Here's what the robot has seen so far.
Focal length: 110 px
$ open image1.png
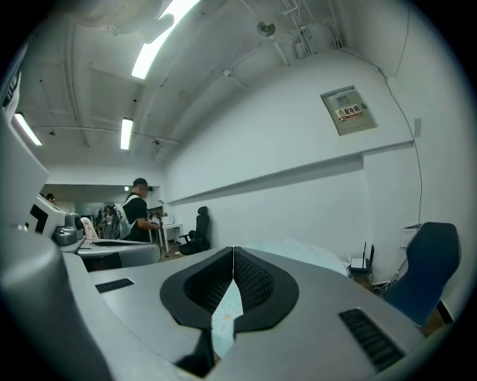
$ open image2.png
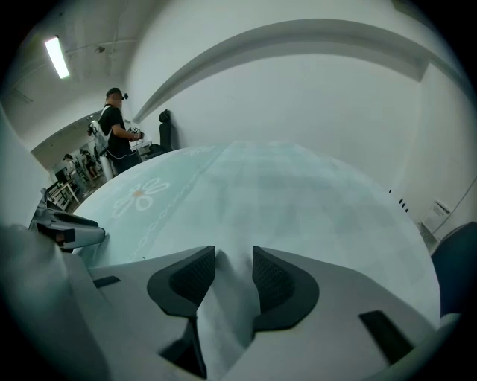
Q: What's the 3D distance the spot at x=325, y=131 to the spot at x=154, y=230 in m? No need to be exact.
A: Approximately 1.0 meters.
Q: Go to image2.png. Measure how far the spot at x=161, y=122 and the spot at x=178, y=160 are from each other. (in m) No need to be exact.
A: Approximately 1.8 meters.
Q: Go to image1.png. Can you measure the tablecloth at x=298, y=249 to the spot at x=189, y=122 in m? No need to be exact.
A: Approximately 3.0 meters.
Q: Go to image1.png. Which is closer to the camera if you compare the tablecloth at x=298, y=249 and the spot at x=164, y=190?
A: The tablecloth at x=298, y=249.
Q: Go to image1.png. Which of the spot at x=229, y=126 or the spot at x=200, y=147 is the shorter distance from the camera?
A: The spot at x=229, y=126.
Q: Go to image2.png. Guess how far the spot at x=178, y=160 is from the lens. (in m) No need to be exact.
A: Approximately 0.4 meters.
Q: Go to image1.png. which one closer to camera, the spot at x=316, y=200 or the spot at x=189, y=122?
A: The spot at x=316, y=200.
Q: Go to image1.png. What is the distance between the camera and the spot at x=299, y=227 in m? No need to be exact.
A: Approximately 1.3 meters.
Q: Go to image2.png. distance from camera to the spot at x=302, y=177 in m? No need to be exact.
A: Approximately 0.2 meters.
